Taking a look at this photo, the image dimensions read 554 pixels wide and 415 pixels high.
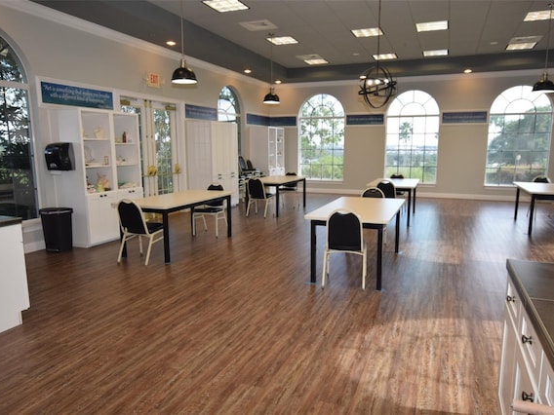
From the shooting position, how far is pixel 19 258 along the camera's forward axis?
357 centimetres

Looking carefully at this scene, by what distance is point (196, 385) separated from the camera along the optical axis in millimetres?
2639

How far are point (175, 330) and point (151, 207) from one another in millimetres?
2202

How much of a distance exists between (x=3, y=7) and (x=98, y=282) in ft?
12.9

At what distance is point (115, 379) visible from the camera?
2719mm

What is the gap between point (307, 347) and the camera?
10.2ft

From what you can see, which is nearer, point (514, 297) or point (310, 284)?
point (514, 297)

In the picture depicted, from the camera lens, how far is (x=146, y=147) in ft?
26.8

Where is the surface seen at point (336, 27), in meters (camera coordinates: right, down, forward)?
(1.20, -3.58, 7.83)

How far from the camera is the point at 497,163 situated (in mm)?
11265

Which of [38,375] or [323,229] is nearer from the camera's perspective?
[38,375]

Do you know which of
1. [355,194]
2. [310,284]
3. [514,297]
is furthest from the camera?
[355,194]

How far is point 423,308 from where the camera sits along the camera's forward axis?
3806 mm

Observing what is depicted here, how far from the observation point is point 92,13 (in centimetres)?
578

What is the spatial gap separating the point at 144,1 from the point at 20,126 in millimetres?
2608

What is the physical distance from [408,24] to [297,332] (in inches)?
263

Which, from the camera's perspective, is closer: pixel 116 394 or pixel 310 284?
pixel 116 394

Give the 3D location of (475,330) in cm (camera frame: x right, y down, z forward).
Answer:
(169, 105, 332)

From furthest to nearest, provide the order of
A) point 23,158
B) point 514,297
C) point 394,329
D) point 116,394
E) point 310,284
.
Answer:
point 23,158 > point 310,284 > point 394,329 > point 116,394 > point 514,297

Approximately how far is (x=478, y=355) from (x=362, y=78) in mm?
3158

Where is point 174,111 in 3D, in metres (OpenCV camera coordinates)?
(-2.28, -2.13, 8.82)

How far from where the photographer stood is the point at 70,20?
6.21 m

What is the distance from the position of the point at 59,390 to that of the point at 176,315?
1225mm
